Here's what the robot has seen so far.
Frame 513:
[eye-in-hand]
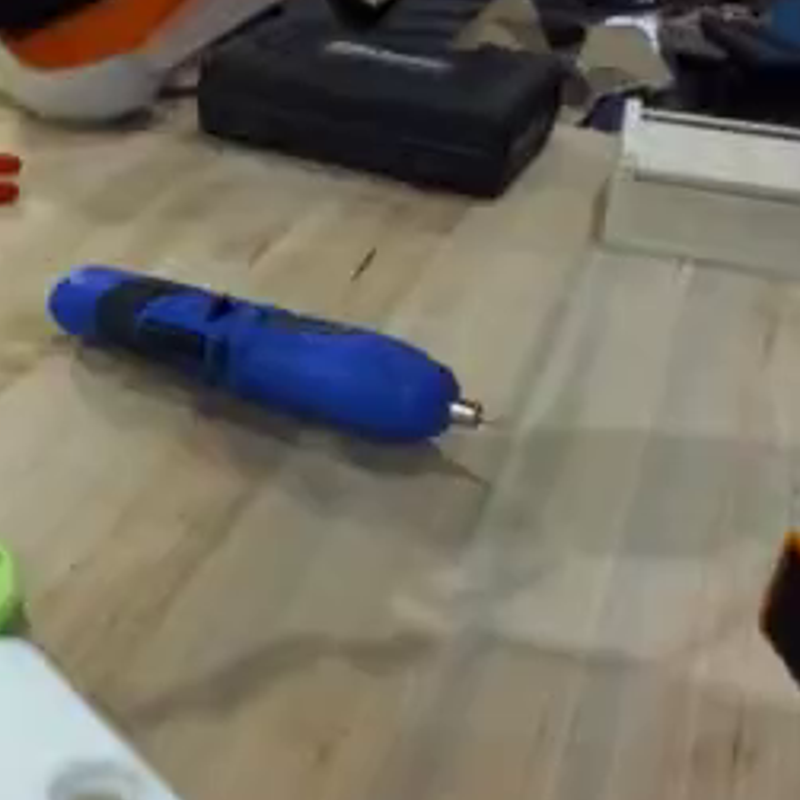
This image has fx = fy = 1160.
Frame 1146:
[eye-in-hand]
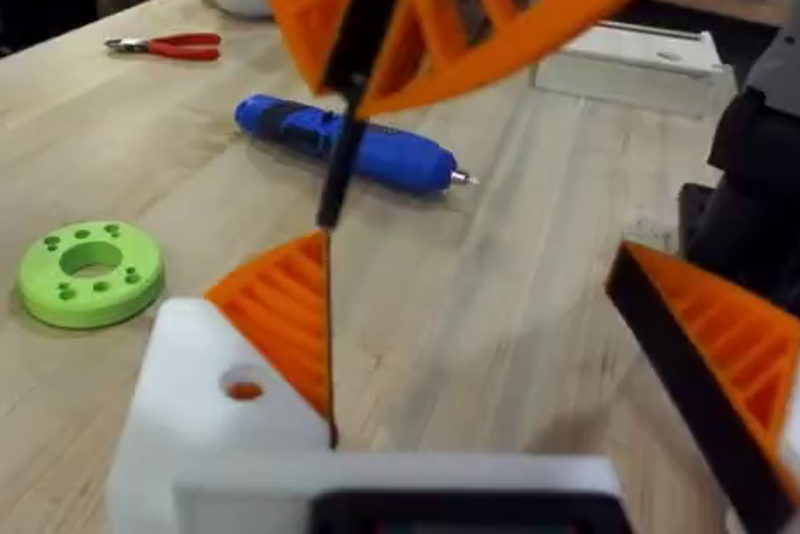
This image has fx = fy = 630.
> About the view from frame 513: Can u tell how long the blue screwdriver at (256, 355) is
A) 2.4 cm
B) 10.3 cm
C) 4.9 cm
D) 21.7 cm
D
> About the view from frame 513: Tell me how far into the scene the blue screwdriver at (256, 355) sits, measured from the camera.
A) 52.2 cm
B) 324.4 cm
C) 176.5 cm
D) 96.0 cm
A
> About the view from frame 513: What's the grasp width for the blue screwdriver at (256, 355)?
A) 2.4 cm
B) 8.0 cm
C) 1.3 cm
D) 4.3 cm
D
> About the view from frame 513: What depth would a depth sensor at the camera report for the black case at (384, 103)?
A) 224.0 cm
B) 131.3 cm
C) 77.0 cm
C
